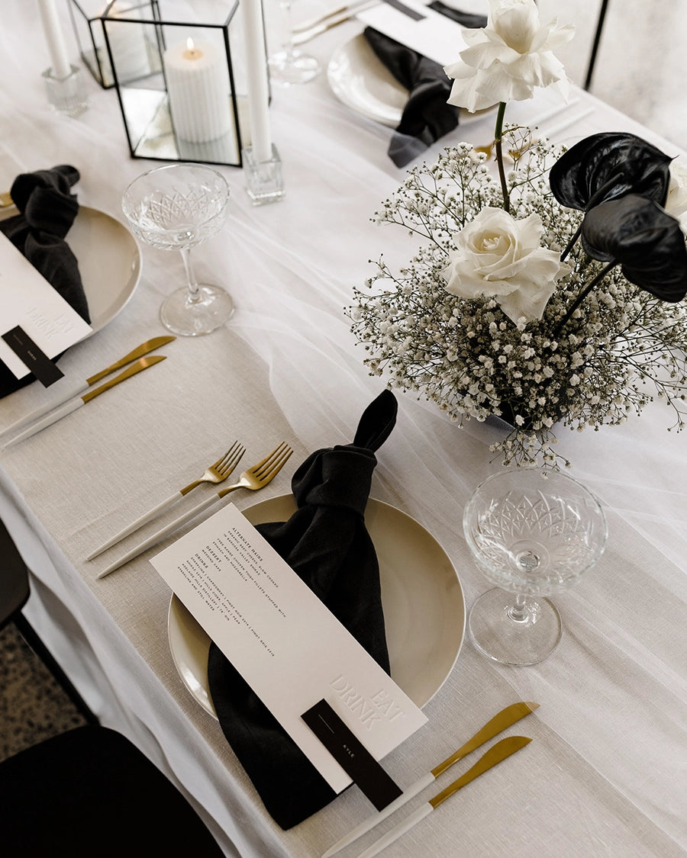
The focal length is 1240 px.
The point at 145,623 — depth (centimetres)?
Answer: Approximately 105 centimetres.
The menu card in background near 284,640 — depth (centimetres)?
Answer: Approximately 100 centimetres.
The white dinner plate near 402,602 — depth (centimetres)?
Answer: Approximately 104 centimetres.
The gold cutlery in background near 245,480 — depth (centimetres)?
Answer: Approximately 113 centimetres.
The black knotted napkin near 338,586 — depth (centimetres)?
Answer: Approximately 104 centimetres.
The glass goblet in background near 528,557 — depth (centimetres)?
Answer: Approximately 102 centimetres.
